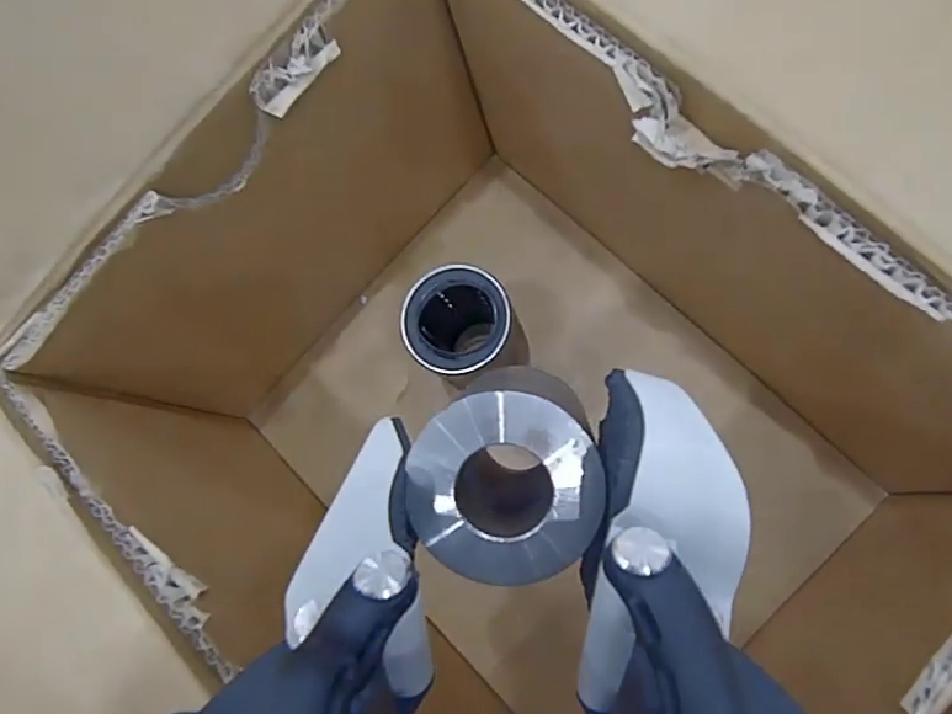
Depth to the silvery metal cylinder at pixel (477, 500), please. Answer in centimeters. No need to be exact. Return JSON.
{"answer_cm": 11}
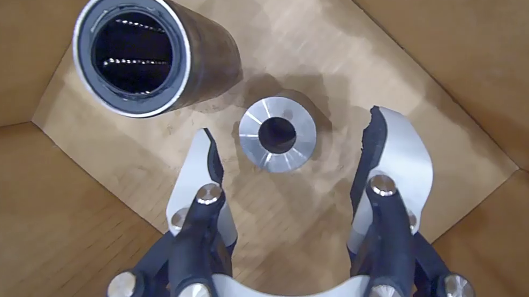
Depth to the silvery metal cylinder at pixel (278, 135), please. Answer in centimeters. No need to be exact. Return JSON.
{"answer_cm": 13}
